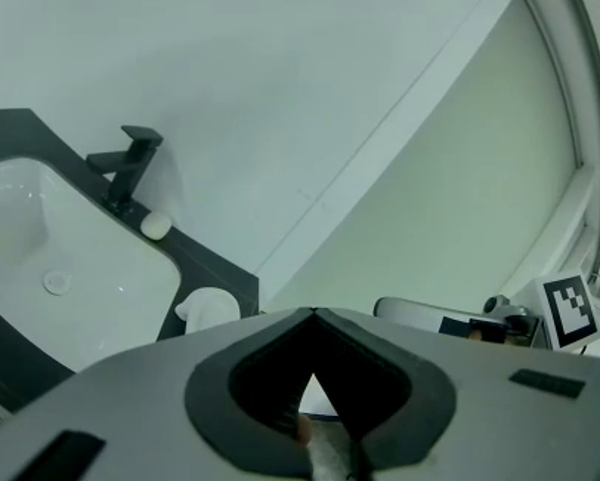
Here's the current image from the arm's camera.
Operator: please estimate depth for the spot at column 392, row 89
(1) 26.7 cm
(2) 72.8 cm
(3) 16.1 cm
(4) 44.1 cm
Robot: (4)
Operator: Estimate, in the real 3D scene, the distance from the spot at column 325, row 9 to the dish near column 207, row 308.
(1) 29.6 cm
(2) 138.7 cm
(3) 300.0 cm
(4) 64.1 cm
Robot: (4)
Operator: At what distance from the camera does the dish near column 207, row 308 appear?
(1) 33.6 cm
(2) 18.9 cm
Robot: (1)
